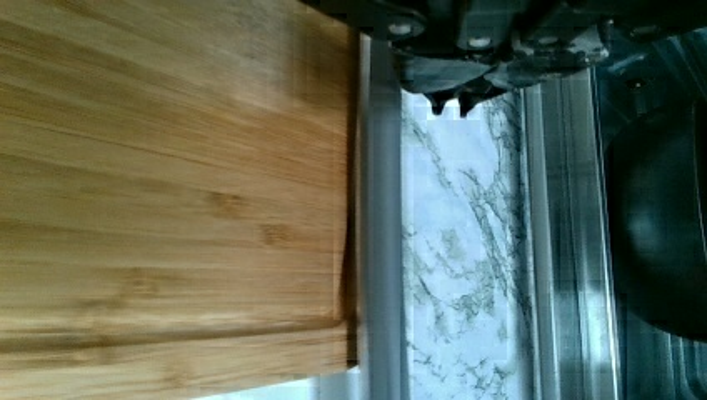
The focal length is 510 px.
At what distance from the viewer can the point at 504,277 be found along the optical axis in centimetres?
31.5

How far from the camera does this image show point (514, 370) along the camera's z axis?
12.18 inches

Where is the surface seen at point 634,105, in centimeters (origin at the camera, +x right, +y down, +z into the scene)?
(21.9, -7.1, 41.4)

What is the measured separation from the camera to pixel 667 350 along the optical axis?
1.439 ft

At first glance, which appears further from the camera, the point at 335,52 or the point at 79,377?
the point at 335,52

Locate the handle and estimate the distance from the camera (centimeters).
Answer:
[379,207], 17.6 centimeters

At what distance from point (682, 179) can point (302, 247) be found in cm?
24.0

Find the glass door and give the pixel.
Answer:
(467, 250)

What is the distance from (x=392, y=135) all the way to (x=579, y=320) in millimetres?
199

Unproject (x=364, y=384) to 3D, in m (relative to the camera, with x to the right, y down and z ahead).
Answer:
(0.001, 0.062, 0.168)

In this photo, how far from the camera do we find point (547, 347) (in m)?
0.317

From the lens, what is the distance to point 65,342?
0.112 metres

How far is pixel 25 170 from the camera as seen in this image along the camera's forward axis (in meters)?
0.109

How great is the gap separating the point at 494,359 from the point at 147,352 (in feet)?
0.717

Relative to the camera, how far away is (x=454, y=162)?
286mm

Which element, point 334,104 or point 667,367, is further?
point 667,367

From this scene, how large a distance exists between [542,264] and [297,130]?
214 mm

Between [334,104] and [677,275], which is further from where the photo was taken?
[677,275]

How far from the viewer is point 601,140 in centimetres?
32.5
